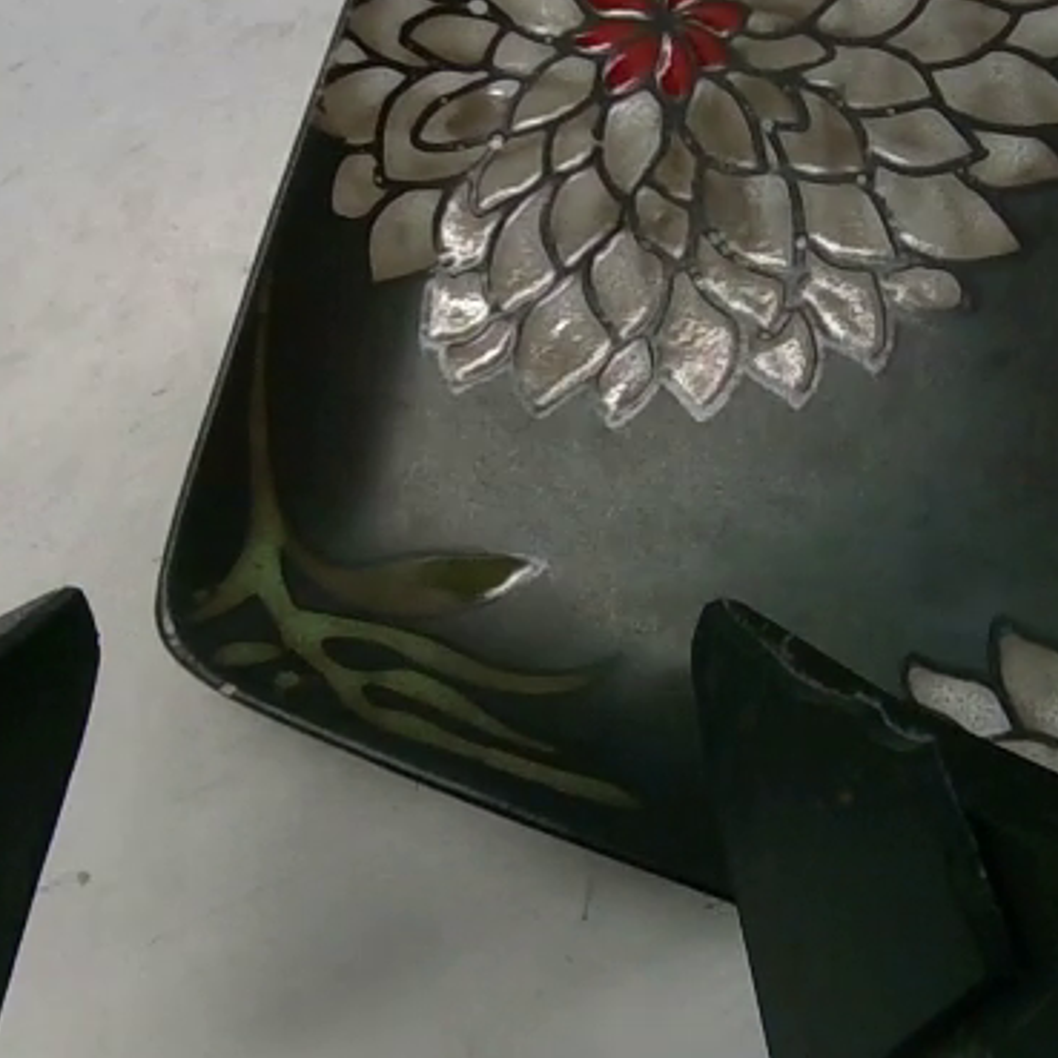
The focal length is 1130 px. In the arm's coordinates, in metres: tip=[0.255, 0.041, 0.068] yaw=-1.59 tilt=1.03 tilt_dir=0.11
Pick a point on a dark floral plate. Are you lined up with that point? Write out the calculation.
Dark floral plate: pixel (818, 219)
Going straight down, the gripper lands at: (451, 631)
Gap right in the image ≈ 0.062 m
Gap up in the image ≈ 0.070 m
Image right, in the arm's axes = (cos(yaw), sin(yaw)) = (cos(-1.59), sin(-1.59)) = (-0.019, -1.000)
Image up, in the arm's axes = (-sin(yaw), cos(yaw)) = (1.000, -0.019)
Move = gap right × image right + gap up × image up = 0.062 × (-0.019, -1.000) + 0.070 × (1.000, -0.019) = (0.069, -0.063) m
Goal = tip + move = (0.255, 0.041) + (0.069, -0.063) = (0.324, -0.022) m
Distance to move = √(0.069² + (-0.063)²) = 0.093 m
Lined up (within 0.02 m)? 0.093 ≥ 0.02, so no
